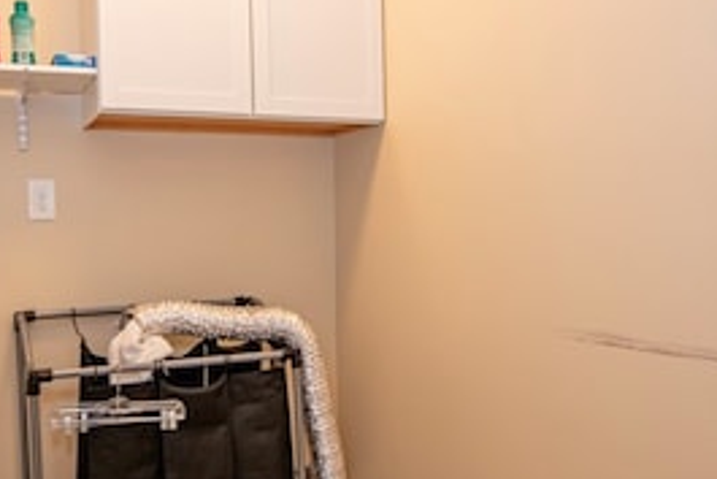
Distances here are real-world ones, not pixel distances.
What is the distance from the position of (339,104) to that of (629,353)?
107 centimetres

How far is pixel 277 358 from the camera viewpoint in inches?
76.4

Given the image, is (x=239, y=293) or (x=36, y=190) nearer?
(x=36, y=190)

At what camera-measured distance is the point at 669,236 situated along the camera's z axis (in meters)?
1.45

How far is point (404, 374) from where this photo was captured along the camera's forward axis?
7.04 ft

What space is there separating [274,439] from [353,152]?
1022mm

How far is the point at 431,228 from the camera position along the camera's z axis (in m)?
2.02

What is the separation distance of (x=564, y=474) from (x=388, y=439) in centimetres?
69

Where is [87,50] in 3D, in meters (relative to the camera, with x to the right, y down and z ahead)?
(-0.84, -0.58, 1.91)

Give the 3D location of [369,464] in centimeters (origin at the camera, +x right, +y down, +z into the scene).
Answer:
(1, 78, 231)

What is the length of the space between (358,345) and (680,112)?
4.17 feet

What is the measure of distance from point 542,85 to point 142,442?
1.35 meters

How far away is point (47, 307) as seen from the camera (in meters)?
1.93

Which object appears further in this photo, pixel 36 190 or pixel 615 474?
pixel 36 190

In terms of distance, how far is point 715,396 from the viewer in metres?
1.39

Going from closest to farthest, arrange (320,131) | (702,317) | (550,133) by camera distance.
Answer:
1. (702,317)
2. (550,133)
3. (320,131)

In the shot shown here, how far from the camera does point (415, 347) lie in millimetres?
2098

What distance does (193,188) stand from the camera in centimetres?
219

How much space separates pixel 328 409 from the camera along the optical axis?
2010 millimetres

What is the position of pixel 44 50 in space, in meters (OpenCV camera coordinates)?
(-0.98, -0.59, 1.92)

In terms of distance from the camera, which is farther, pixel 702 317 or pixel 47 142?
pixel 47 142

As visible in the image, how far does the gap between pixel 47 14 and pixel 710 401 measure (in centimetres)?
197

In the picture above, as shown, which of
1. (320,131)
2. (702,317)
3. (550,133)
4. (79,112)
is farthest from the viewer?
(320,131)
